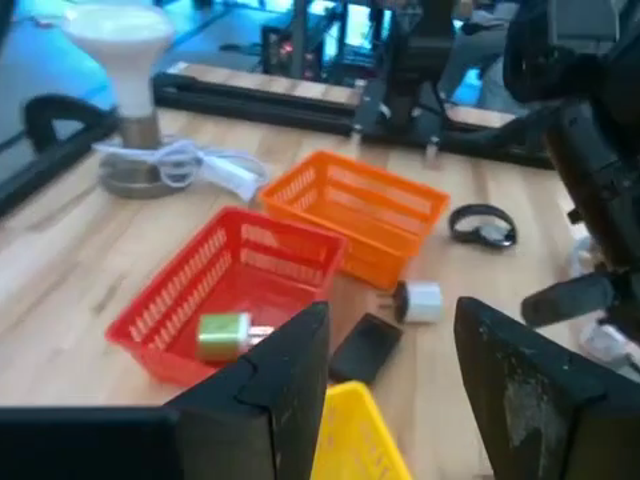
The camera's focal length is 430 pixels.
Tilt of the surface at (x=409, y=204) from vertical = 11°
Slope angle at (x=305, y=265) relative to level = 81°
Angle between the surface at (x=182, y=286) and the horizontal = 81°
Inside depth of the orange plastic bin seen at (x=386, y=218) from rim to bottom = 5 cm
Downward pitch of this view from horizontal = 40°
